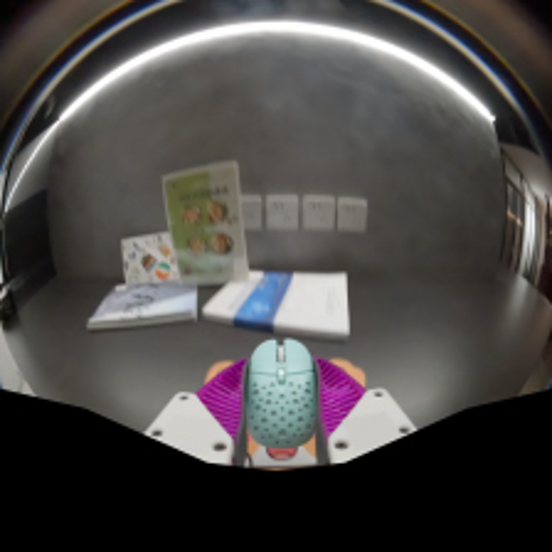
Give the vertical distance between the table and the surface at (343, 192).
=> It's 26 cm up.
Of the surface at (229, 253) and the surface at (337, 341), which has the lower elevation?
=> It's the surface at (337, 341).
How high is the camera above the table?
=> It's 26 cm up.
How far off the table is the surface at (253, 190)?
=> It's 26 cm up.
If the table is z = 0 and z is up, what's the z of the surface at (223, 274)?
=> Its height is 4 cm.
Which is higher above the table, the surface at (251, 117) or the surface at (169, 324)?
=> The surface at (251, 117) is higher.
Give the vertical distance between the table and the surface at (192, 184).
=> It's 29 cm up.
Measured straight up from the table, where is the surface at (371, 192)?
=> Its height is 26 cm.
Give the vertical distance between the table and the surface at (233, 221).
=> Its height is 18 cm.
